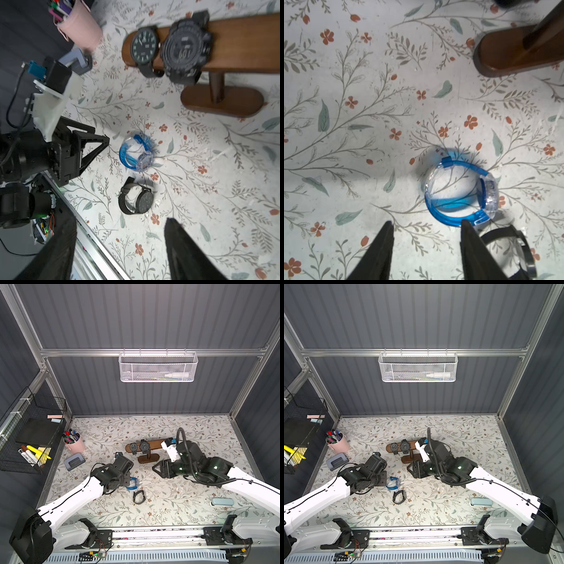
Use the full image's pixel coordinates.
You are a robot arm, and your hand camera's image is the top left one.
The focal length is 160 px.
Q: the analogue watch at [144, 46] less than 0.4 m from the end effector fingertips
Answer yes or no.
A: Yes
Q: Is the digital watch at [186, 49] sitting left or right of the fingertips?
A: I'm going with right.
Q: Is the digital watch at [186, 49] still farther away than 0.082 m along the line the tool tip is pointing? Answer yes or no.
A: Yes
